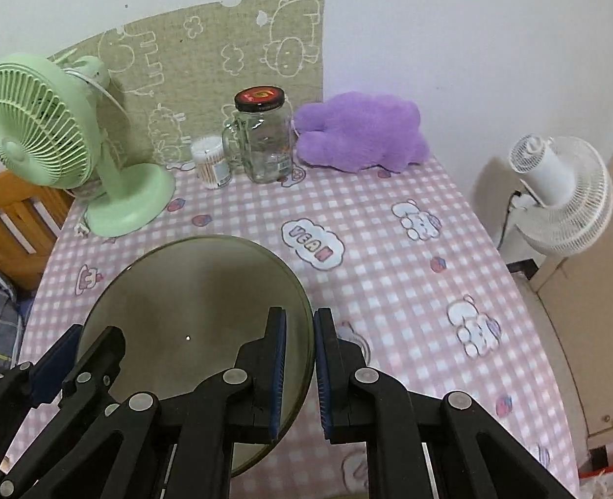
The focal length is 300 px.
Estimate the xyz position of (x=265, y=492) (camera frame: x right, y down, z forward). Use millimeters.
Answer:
(-35, 223, 209)

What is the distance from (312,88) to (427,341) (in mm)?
422

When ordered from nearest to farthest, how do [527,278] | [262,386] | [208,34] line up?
[262,386] < [208,34] < [527,278]

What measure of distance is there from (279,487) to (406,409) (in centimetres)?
23.8

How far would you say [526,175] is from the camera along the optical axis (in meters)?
0.457

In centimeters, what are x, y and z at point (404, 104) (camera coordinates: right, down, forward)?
(16.6, -24.2, 44.9)

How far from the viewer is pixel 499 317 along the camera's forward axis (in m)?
0.313

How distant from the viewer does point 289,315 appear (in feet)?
0.400

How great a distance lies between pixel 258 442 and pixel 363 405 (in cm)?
2.9

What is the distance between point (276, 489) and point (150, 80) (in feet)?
1.880

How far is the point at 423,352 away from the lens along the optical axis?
295 millimetres

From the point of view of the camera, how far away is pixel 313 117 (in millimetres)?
457

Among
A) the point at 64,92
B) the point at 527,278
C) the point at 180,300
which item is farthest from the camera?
the point at 527,278

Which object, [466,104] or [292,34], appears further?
[466,104]

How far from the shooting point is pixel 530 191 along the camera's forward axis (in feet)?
1.618

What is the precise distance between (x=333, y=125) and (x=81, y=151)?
1.197 feet

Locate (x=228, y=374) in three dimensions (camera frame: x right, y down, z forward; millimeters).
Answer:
(-22, 35, 77)

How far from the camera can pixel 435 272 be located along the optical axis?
0.359 metres

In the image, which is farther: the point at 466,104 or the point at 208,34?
the point at 466,104

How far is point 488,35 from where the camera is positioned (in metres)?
0.384

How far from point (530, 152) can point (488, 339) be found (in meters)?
0.392

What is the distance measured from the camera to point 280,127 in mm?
401

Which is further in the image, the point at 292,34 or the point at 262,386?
the point at 292,34
